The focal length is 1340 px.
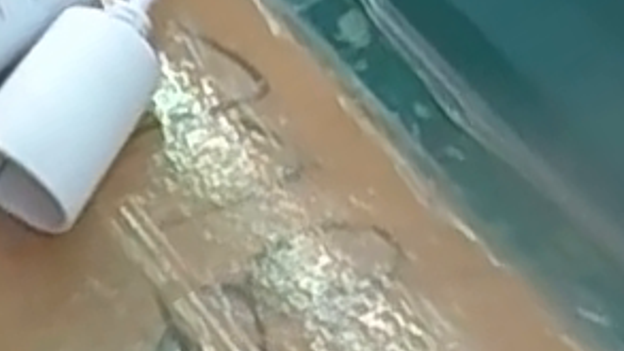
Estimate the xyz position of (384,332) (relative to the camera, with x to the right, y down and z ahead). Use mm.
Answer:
(16, 34, 292)

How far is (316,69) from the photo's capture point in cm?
32.5

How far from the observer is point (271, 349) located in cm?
28.8

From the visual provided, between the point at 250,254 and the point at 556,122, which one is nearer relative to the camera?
the point at 250,254

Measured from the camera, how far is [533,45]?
34.6 centimetres

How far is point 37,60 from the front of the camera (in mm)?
290

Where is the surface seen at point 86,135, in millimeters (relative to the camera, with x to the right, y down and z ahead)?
(-49, -9, 290)

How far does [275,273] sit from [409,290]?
3.0cm

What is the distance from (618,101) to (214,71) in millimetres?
102

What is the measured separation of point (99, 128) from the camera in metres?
0.293

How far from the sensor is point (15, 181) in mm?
289

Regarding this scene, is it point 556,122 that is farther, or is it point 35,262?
point 556,122

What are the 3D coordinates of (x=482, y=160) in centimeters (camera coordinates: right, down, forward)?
(4.0, -0.4, 31.9)

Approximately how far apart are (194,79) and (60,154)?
4.5 centimetres

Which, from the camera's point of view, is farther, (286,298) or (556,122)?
(556,122)

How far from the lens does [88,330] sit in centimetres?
28.8

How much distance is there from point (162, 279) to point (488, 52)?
0.105m

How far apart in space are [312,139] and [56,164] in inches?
2.46

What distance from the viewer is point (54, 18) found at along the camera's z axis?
0.298m

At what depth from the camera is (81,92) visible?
292mm

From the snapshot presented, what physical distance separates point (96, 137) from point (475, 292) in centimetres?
9.0
